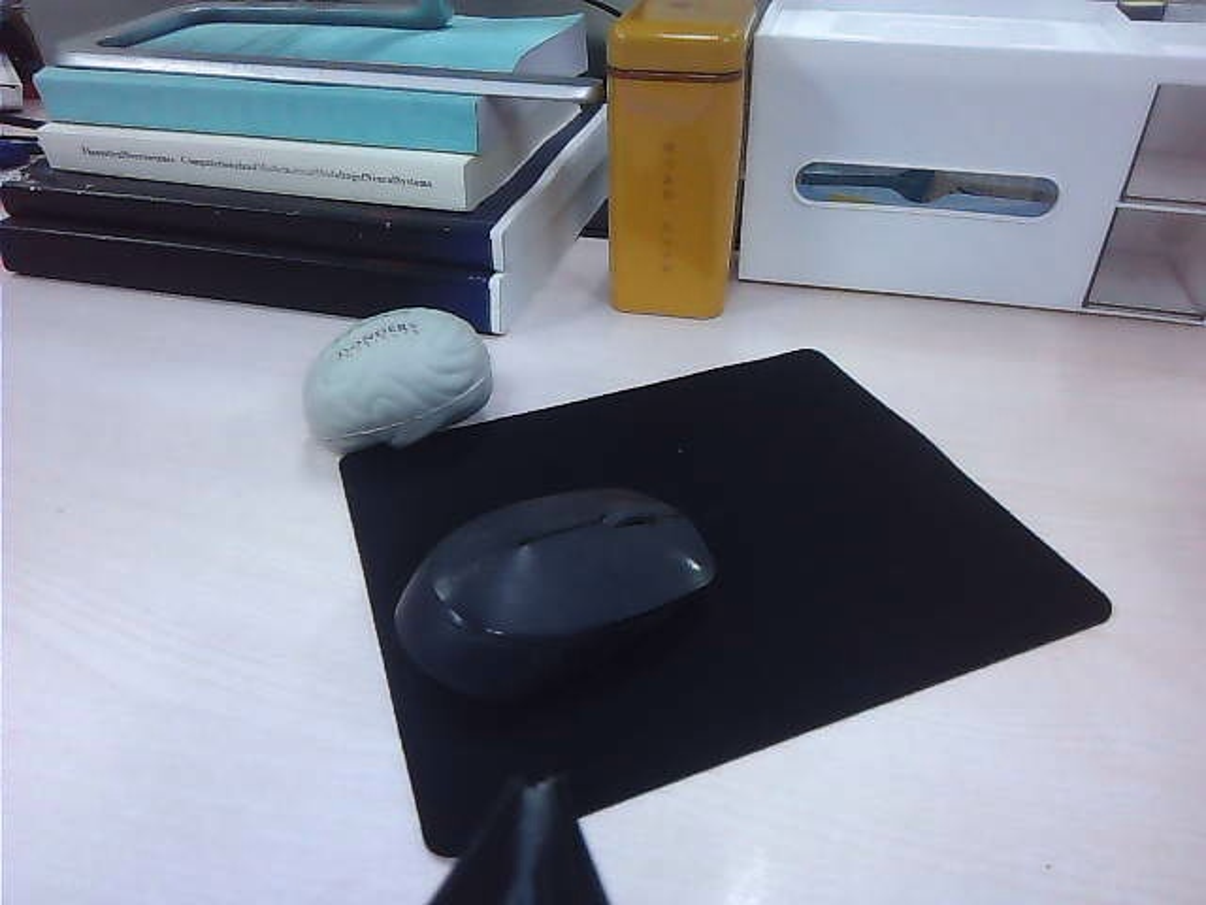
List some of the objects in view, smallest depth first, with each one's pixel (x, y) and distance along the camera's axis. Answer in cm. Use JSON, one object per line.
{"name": "black computer mouse", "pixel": [524, 596], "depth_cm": 24.0}
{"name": "black mouse pad", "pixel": [860, 568], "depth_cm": 29.1}
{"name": "gray brain stress ball", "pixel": [398, 378], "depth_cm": 31.6}
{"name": "yellow tin box", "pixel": [677, 68], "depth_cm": 36.9}
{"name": "thick black book", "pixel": [479, 238], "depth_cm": 41.1}
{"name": "white book", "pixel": [426, 180], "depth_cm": 42.2}
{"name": "thick black book", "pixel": [272, 276], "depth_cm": 44.0}
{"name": "teal book", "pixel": [553, 44], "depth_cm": 50.1}

